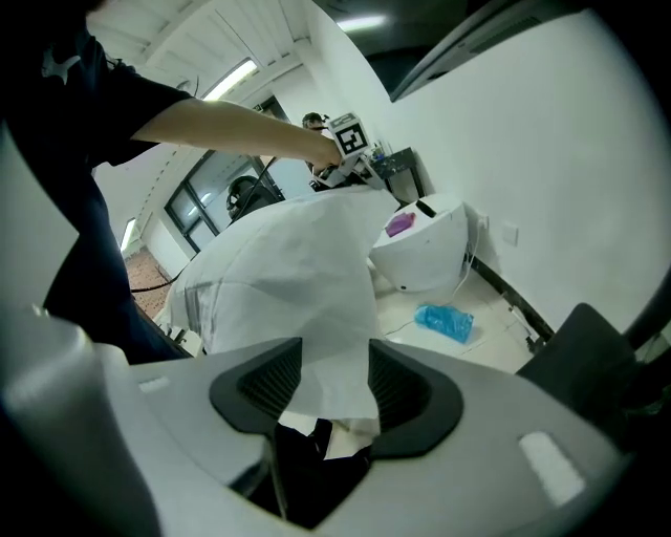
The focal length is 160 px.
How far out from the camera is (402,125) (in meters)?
0.895

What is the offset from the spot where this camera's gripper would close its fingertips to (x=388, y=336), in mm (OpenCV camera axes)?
(328, 385, 787)

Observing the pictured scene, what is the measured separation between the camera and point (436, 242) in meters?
0.759

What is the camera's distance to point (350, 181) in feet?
1.213

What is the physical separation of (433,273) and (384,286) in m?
0.434

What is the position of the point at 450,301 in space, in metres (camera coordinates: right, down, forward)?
(0.707, 0.230, 0.843)

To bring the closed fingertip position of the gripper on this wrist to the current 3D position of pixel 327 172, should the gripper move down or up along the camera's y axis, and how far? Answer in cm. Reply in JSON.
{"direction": "up", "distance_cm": 26.7}

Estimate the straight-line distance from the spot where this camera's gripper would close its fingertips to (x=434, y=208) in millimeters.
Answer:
936

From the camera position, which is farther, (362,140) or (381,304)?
(381,304)

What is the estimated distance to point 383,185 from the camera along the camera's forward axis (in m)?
0.371

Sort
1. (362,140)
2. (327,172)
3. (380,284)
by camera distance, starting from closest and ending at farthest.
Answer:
(362,140) < (327,172) < (380,284)

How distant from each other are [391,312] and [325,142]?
3.350 ft

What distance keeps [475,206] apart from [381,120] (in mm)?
1155

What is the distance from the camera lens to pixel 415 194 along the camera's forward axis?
1262mm

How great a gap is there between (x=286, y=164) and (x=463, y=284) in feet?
9.726

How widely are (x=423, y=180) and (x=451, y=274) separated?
0.760 m

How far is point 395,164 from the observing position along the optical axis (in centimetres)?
103.2

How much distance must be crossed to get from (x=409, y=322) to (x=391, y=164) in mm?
1114

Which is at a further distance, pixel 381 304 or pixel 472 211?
pixel 381 304

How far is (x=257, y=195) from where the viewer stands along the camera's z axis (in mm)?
729

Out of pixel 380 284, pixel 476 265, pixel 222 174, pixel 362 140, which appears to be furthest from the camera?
pixel 222 174

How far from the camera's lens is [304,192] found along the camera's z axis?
2.715 meters

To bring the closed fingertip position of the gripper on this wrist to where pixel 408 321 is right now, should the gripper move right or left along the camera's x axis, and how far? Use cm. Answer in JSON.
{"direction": "right", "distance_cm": 45.6}

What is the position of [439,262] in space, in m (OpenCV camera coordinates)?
(0.608, -0.009, 0.832)

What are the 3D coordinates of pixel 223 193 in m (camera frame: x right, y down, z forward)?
(-2.218, -1.405, 2.620)

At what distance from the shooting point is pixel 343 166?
0.312 meters

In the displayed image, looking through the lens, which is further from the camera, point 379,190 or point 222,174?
point 222,174
